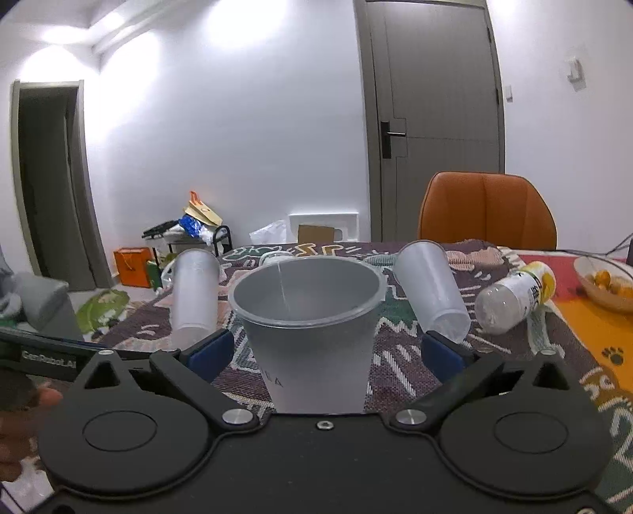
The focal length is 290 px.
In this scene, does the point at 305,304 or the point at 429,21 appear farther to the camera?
the point at 429,21

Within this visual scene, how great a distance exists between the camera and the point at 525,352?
27.5 centimetres

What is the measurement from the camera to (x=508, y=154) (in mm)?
1444

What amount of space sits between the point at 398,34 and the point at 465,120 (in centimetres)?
67.6

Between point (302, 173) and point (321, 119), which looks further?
point (302, 173)

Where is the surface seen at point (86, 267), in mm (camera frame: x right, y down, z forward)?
(-2239, 53, 2115)

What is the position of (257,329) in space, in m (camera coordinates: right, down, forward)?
(-0.031, 0.031, 0.132)

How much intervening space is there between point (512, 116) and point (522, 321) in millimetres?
1563

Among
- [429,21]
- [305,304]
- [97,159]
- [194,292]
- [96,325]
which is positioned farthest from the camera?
[97,159]

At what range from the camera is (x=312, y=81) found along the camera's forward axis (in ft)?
5.130

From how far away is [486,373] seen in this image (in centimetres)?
7.1

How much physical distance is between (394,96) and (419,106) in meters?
0.162

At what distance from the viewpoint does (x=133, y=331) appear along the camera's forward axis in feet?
1.208

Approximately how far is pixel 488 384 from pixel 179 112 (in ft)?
7.477

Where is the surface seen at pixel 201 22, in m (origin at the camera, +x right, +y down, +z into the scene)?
(-0.886, -1.730, 1.461)

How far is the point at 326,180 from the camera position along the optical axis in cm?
178.3

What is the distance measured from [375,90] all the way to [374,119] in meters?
0.187

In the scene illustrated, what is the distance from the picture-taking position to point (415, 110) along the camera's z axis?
1525mm

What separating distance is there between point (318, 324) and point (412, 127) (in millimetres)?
1739

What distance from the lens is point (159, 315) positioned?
0.410m

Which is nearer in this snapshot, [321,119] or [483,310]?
[483,310]

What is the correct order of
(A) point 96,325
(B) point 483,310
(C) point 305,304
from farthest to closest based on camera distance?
(A) point 96,325 → (B) point 483,310 → (C) point 305,304

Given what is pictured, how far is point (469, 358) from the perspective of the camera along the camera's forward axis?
0.295ft
